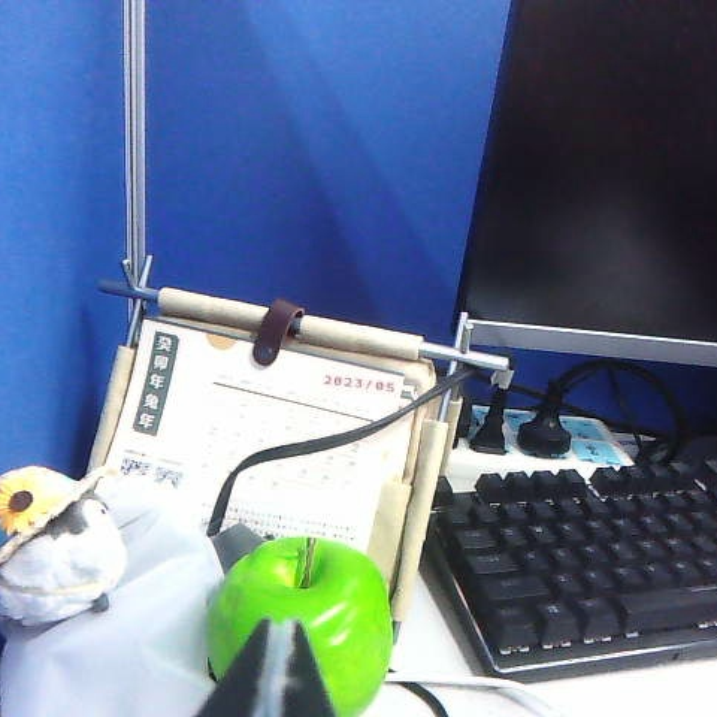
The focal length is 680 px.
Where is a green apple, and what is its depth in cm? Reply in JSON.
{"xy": [327, 586], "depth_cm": 28.6}
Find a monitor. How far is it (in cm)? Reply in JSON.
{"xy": [640, 230], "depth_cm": 40.5}
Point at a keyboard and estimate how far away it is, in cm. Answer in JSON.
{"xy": [637, 566], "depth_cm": 39.3}
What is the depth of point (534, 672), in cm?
34.4
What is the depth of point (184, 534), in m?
0.341
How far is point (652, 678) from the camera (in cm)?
36.1
